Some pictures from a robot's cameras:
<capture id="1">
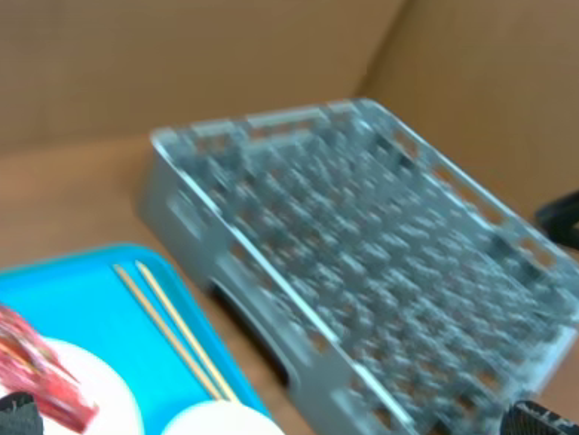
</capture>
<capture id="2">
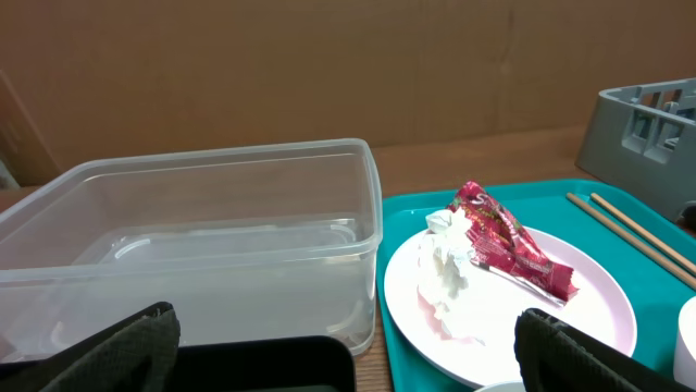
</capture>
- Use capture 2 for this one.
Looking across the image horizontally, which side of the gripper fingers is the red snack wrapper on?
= right
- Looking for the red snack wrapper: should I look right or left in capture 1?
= left
